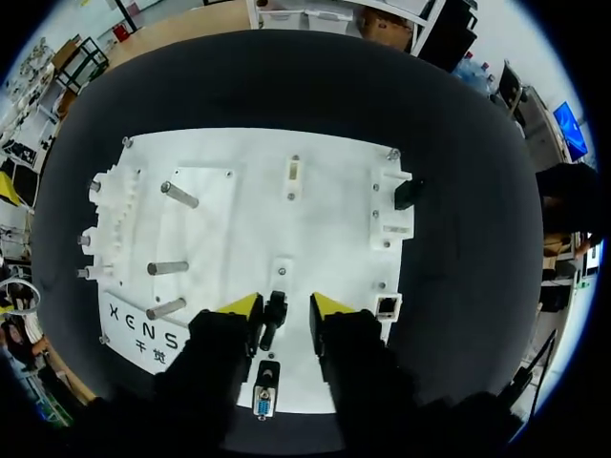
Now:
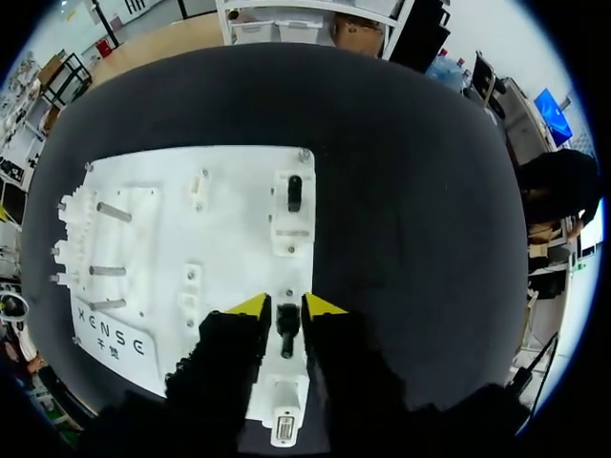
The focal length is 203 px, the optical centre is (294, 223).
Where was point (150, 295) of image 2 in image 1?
[223, 292]
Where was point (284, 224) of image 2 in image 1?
[389, 220]
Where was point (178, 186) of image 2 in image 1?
[260, 170]
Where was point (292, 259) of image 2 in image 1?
[386, 253]
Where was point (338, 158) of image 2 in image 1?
[416, 161]
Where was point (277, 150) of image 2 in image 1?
[367, 145]
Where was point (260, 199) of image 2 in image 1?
[356, 193]
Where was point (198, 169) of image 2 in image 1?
[286, 154]
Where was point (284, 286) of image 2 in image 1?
[376, 279]
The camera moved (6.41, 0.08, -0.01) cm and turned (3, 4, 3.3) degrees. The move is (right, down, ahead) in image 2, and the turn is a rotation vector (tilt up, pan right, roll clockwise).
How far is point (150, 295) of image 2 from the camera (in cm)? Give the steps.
In image 1: (223, 292)
Lens distortion: too large to triangulate
Depth ≈ 13.4 cm
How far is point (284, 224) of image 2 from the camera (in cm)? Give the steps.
In image 1: (389, 220)
Lens distortion: too large to triangulate
Depth ≈ 13.6 cm
